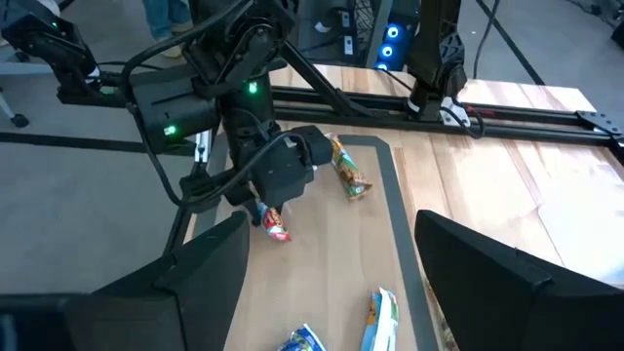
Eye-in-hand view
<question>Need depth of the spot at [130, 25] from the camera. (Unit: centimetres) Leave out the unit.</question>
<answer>233.2</answer>
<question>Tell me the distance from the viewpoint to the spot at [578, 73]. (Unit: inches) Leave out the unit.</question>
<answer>94.6</answer>
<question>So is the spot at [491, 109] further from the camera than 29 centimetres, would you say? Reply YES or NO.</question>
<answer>YES</answer>
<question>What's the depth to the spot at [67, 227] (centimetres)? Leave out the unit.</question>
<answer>127.0</answer>
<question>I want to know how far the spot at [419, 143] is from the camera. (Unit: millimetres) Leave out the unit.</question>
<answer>560</answer>
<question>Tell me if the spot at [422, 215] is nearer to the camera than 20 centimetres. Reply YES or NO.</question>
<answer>YES</answer>
